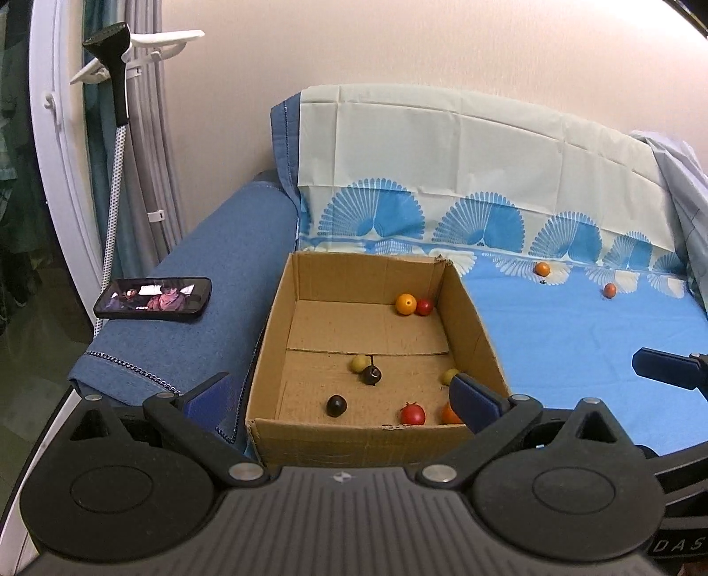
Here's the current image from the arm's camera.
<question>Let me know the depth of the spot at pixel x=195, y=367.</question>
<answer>Roughly 33.4 cm</answer>
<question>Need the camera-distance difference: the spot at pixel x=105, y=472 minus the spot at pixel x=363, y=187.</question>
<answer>Roughly -74.3 cm</answer>
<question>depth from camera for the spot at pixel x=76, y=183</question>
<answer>Roughly 73.7 cm</answer>
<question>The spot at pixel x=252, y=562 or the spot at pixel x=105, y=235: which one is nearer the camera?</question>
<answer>The spot at pixel x=252, y=562</answer>
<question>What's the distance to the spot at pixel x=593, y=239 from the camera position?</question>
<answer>Roughly 78.8 cm</answer>
